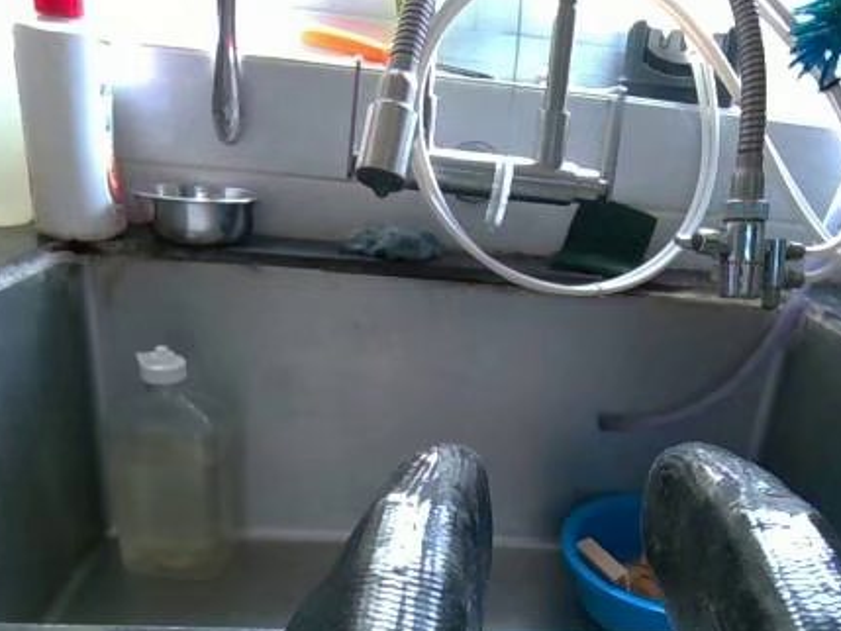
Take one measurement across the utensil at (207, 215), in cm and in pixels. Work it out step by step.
Physical size ≈ 6.3 cm
Edge pixels: (156, 212), (252, 218)
Size in pixels = sqrt((252 - 156)^2 + (218 - 212)^2) = 96 px
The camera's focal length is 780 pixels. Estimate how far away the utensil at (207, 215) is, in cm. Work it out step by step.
Distance = focal length * physical size / size in pixels = 780 * 6.3 / 96 = 51.2 cm
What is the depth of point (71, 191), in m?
0.508
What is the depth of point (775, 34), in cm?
43.7
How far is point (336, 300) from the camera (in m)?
0.562
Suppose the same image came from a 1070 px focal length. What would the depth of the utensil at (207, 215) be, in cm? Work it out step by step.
Distance = focal length * physical size / size in pixels = 1070 * 6.3 / 96 = 70.2 cm
